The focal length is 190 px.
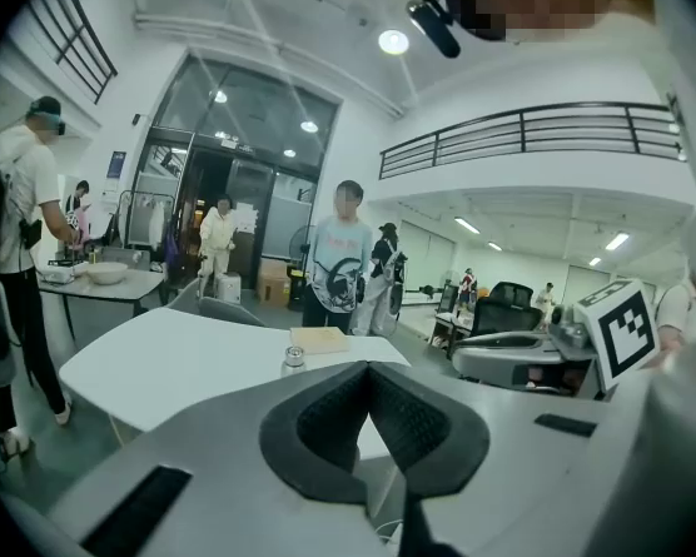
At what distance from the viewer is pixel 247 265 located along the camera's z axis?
134.47 inches

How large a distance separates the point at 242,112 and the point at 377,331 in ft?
14.775

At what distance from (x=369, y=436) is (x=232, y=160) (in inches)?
162.96

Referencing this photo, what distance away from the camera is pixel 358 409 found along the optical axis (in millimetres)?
97

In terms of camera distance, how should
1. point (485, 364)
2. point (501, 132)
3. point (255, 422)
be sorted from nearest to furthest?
1. point (255, 422)
2. point (485, 364)
3. point (501, 132)

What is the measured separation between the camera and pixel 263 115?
2756 millimetres

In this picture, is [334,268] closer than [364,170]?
Yes

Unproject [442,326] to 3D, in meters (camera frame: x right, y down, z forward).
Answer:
(1.370, 0.707, 2.529)

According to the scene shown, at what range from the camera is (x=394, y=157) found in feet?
11.490

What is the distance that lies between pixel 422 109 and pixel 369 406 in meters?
4.772

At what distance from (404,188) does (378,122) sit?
1.999 m

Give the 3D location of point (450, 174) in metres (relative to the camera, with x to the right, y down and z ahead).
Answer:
(1.529, -1.578, 2.396)

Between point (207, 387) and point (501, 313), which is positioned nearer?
point (207, 387)

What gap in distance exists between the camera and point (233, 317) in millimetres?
834

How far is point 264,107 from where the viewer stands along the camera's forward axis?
106.37 inches

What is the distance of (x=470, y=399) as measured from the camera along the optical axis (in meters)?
0.059

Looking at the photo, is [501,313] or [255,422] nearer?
[255,422]

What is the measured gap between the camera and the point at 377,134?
359.7 cm

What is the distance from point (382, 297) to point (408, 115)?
3997 mm

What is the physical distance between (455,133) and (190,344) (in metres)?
3.898

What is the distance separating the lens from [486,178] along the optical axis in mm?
1929

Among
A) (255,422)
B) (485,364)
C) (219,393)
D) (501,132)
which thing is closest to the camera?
(255,422)

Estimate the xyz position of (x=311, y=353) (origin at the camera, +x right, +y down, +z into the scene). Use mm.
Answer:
(-144, 289, 701)
